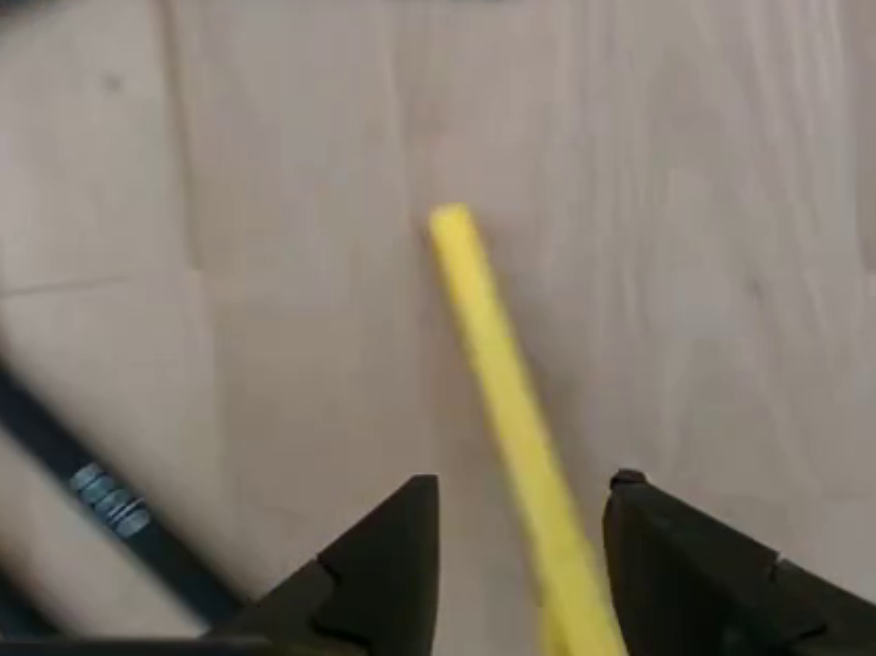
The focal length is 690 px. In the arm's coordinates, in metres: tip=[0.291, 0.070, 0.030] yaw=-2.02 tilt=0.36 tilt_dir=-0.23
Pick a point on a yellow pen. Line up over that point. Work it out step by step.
Yellow pen: pixel (509, 454)
Spot straight below the gripper: (515, 475)
Gap right in the image: about -0.001 m
Gap up in the image: about 0.005 m
Image right, in the arm's axes = (cos(yaw), sin(yaw)) = (cos(-2.02), sin(-2.02)) = (-0.434, -0.901)
Image up, in the arm's axes = (-sin(yaw), cos(yaw)) = (0.901, -0.434)
Move = gap right * image right + gap up * image up = -0.001 * (-0.434, -0.901) + 0.005 * (0.901, -0.434) = (0.005, -0.001) m
Target = tip + move = (0.291, 0.070) + (0.005, -0.001) = (0.296, 0.069) m
Distance to move = sqrt(0.005^2 + (-0.001)^2) = 0.005 m
Lined up to begin with (within 0.02 m)? 0.005 < 0.02, so yes
